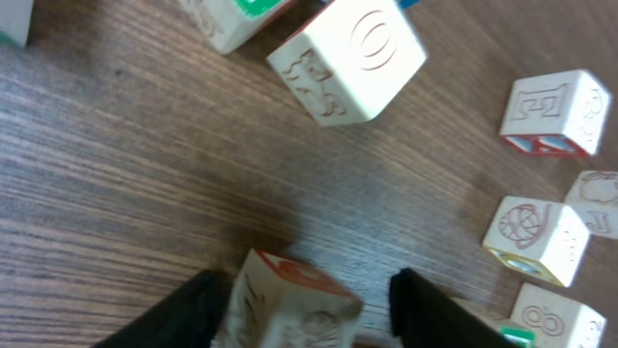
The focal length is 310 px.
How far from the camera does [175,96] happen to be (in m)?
0.092

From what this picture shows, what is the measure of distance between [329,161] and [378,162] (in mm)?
23

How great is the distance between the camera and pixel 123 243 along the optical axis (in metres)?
0.089

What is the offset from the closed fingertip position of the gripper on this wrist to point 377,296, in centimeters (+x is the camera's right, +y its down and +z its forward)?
(3.0, 1.8, 3.9)

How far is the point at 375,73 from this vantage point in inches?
3.41

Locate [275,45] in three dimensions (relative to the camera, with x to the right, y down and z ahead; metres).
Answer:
(-0.012, -0.043, 0.104)

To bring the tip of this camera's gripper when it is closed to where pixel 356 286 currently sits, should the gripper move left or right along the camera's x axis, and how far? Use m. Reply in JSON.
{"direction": "right", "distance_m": 0.020}

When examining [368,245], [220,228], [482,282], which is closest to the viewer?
[220,228]

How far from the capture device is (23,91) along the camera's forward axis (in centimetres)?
7.7

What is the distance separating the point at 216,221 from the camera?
0.330 ft

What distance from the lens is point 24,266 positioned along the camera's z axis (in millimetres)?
80

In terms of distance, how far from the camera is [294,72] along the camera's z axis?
0.316ft

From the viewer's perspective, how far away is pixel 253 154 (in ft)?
0.342

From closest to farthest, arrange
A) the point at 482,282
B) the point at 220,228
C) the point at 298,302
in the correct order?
the point at 298,302 → the point at 220,228 → the point at 482,282

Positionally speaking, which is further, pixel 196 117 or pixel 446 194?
pixel 446 194

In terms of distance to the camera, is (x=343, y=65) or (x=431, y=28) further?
(x=431, y=28)

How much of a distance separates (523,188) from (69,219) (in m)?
0.208

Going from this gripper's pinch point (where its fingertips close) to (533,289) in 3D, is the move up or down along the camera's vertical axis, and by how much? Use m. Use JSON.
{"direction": "down", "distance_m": 0.032}

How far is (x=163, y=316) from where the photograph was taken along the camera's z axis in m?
0.064

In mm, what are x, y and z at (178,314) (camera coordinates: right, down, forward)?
(-29, 30, 67)

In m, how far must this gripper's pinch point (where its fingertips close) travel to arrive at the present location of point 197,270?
0.035

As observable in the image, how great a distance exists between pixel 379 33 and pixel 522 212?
122 mm

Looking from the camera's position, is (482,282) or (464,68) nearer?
(464,68)

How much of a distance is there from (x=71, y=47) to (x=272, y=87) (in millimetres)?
55

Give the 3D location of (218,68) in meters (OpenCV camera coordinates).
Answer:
(-0.028, -0.033, 0.097)

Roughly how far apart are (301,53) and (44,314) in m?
0.098

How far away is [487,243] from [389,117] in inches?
3.43
